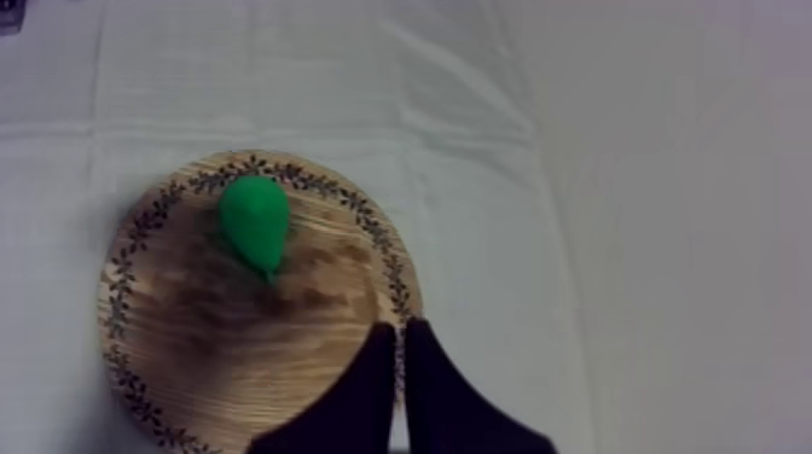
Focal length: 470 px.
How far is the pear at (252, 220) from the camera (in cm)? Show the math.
Actual span ≈ 7.5 cm
Edges: (249, 263), (256, 175)
Span in pixels = √((256 - 249)² + (263 - 175)²) = 88 px
Distance = focal length × actual span / span in pixels = 470 × 7.5 / 88 = 40.1 cm
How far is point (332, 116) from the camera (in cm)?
47.6
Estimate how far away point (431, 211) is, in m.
0.511
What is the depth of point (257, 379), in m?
0.379
